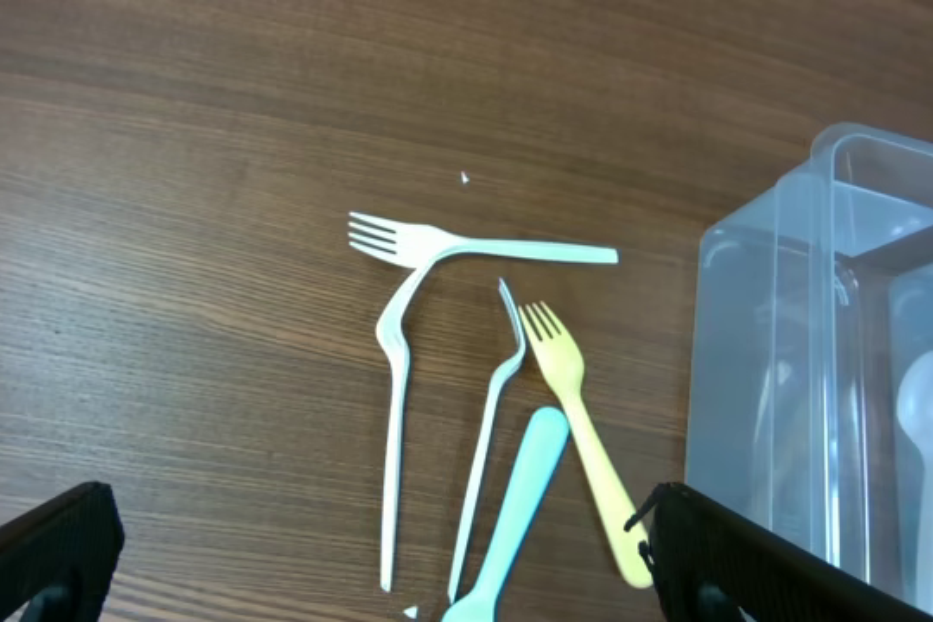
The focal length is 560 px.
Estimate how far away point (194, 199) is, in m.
0.316
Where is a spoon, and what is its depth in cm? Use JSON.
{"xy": [546, 432], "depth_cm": 30.5}
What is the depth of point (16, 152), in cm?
30.9
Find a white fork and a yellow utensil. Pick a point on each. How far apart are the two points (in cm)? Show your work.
White fork: pixel (408, 244), depth ≈ 32.4 cm
Yellow utensil: pixel (557, 353), depth ≈ 31.6 cm
Difference in the image plane ≈ 10.4 cm
Depth difference = 32.4 - 31.6 = 0.8 cm
Straight-line distance = sqrt(difference in the image plane^2 + depth difference^2) = sqrt(10.4^2 + 0.8^2) = 10.4 cm
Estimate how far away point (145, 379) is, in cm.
28.6
